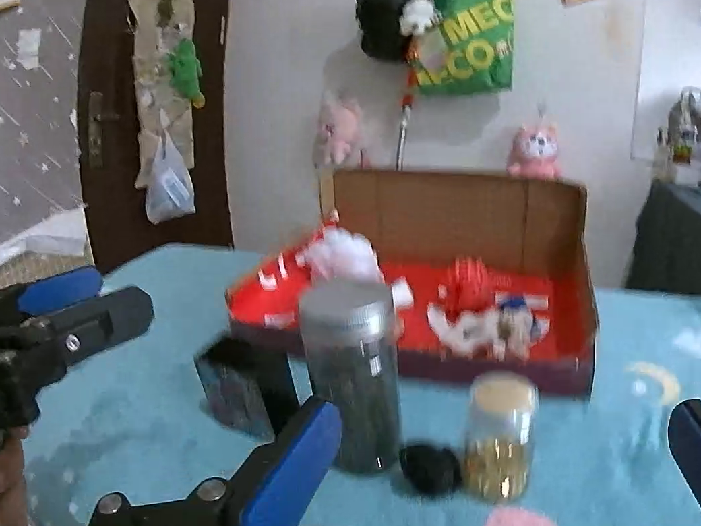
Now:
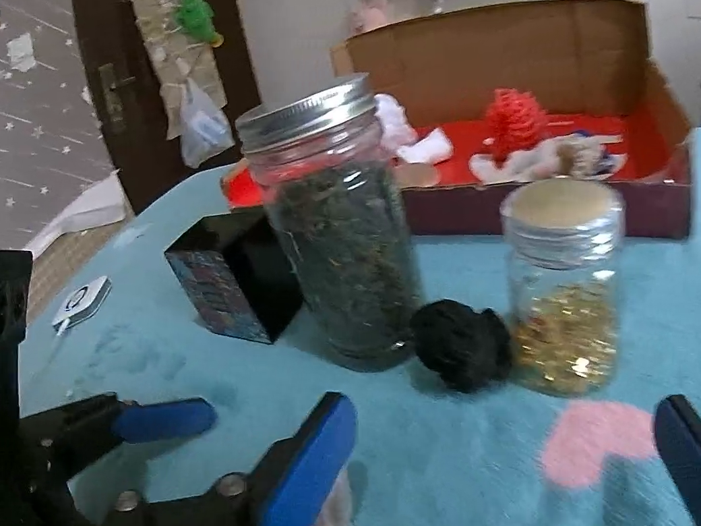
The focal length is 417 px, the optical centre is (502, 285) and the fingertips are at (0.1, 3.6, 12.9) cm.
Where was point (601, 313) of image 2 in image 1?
[520, 458]
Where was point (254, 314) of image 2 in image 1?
[269, 423]
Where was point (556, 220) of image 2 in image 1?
[499, 406]
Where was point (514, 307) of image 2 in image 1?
[467, 450]
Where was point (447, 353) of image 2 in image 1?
[424, 475]
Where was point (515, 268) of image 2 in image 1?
[469, 425]
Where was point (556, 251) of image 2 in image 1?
[497, 424]
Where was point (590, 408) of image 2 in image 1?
[509, 512]
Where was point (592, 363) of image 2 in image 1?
[512, 484]
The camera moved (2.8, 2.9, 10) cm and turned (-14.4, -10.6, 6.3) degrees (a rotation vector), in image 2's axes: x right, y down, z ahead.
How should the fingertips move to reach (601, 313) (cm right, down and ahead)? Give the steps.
In image 1: (520, 458)
Lens distortion: too large to triangulate
Estimated depth ≈ 14.8 cm
Right of the camera = (x − centre x) × depth ÷ focal length = (601 − 502) × 14.8 ÷ 417 = 3.5 cm
Down from the camera = (y − centre y) × depth ÷ focal length = (313 − 285) × 14.8 ÷ 417 = 1.0 cm
From the fingertips = (right, down, depth) − fingertips = (3.5, 1.0, 14.8) − (0.1, 3.6, 12.9) = (3.4, -2.6, 1.9) cm
Would the fingertips close on that exact spot? no
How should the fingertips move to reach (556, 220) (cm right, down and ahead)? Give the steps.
In image 1: (499, 406)
Lens distortion: too large to triangulate
Estimated depth ≈ 12.8 cm
Right of the camera = (x − centre x) × depth ÷ focal length = (556 − 502) × 12.8 ÷ 417 = 1.7 cm
Down from the camera = (y − centre y) × depth ÷ focal length = (220 − 285) × 12.8 ÷ 417 = -2.0 cm
From the fingertips = (right, down, depth) − fingertips = (1.7, -2.0, 12.8) − (0.1, 3.6, 12.9) = (1.6, -5.6, -0.1) cm
Would the fingertips close on that exact spot? no
